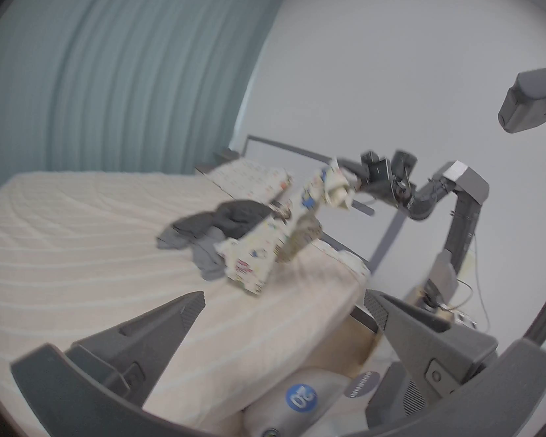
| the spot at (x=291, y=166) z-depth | 1.156 m |
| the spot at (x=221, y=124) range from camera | 1.664 m |
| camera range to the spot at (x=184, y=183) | 1.150 m |
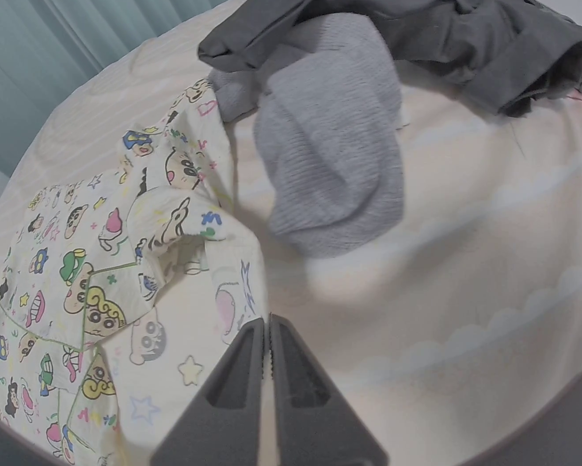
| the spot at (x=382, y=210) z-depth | 0.125 m |
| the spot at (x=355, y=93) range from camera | 0.116 m |
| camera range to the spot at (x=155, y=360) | 0.143 m |
